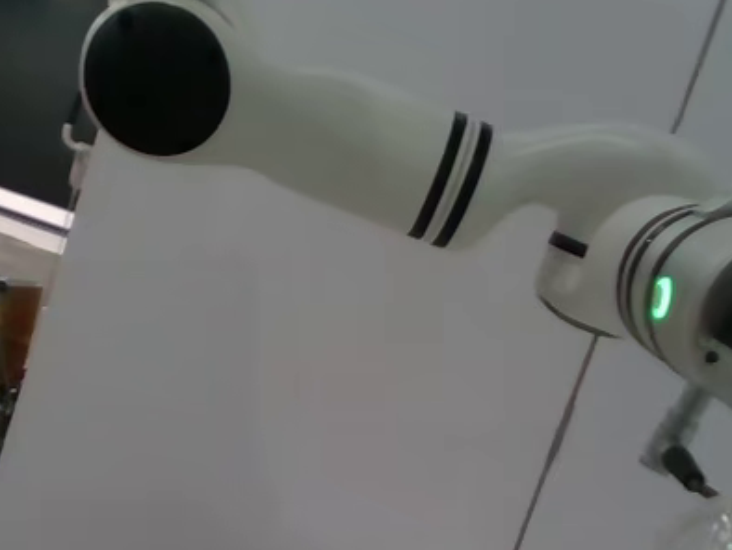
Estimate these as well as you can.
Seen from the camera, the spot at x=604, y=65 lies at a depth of 72.1 cm.
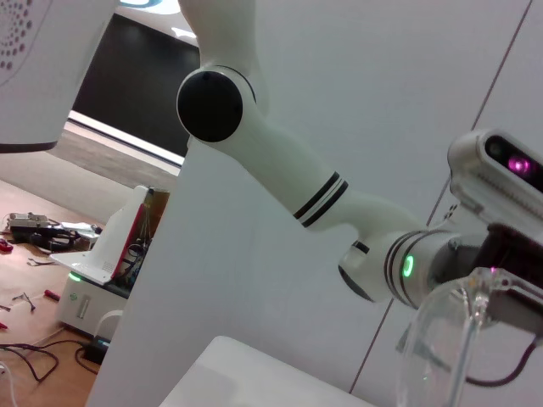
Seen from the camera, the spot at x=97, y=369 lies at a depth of 183.8 cm.
